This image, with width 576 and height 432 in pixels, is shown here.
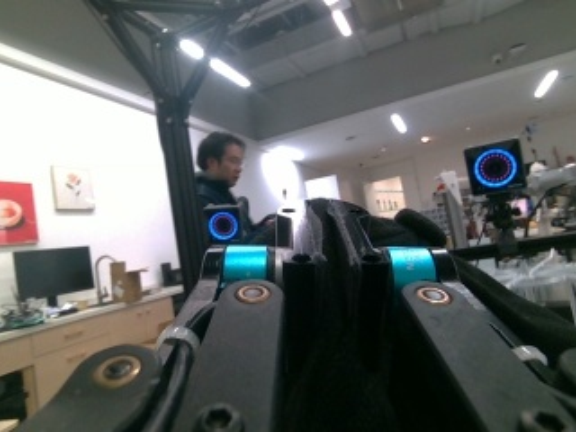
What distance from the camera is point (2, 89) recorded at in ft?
10.342

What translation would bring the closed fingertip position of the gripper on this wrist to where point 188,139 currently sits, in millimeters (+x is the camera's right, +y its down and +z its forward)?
(-392, -302, 1385)

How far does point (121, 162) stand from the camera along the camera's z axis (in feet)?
13.254

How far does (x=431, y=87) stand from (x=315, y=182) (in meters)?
2.457

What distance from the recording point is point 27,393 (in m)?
2.327

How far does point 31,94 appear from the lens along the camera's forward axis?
337.1 cm

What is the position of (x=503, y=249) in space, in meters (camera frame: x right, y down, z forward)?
(0.564, 0.087, 1.030)

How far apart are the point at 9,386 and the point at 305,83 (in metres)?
5.477

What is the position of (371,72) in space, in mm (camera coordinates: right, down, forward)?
(1273, -2178, 5952)

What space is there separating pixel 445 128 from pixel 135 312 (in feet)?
18.777

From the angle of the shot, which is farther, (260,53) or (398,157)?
(398,157)

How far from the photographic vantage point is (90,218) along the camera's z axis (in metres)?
3.537

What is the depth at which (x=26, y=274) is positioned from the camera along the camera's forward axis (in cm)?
281.3

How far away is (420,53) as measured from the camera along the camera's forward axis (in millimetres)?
5713

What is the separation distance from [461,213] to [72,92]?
363.6 cm

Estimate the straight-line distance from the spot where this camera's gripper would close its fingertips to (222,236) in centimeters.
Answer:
120.7

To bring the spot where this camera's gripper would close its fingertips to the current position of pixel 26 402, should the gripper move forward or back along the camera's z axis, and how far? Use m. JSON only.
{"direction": "forward", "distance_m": 2.200}

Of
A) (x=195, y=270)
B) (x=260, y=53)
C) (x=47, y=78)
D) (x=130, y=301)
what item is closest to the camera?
(x=195, y=270)

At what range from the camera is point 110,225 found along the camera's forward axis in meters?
3.697

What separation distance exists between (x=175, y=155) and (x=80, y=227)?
96.53 inches

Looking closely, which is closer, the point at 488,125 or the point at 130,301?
the point at 130,301

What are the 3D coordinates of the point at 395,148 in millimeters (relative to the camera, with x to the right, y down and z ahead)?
(1848, -1166, 6774)

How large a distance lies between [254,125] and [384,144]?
7.500 ft

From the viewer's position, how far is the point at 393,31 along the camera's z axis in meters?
5.339

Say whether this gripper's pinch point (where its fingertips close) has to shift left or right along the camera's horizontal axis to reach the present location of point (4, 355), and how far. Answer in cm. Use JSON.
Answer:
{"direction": "left", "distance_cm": 168.6}

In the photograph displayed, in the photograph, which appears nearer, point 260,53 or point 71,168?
point 71,168

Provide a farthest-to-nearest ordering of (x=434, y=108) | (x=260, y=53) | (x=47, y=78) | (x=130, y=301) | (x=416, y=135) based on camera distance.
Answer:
(x=416, y=135) > (x=434, y=108) > (x=260, y=53) > (x=47, y=78) > (x=130, y=301)
